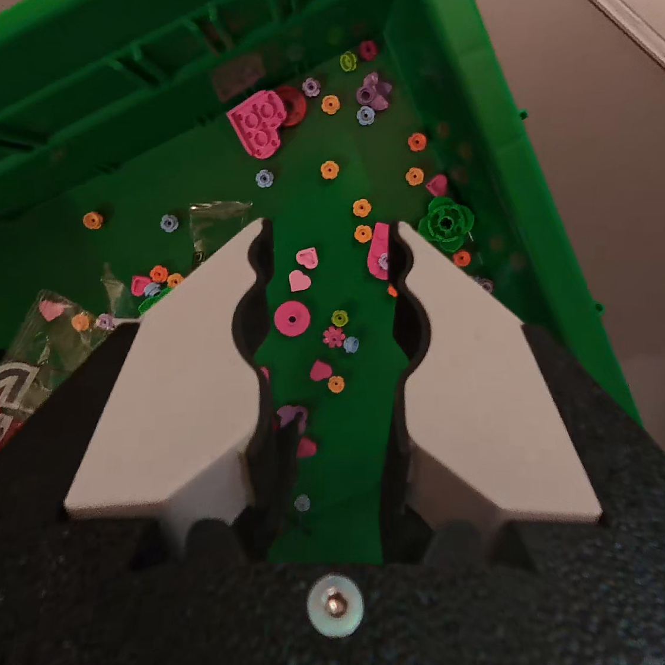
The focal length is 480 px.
Pixel (83, 419) appears at a camera distance of 7.6 centimeters.
Pixel (220, 501) lies at roughly 7.2 centimeters from the camera.
Taking depth into account, pixel (634, 6) and pixel (277, 304) are 19.5 centimeters apart.
Looking at pixel (505, 633) and pixel (277, 304), what sits nearer the lens is pixel (505, 633).
The distance of pixel (220, 501) from pixel (83, 419) is about 2.5 centimeters.
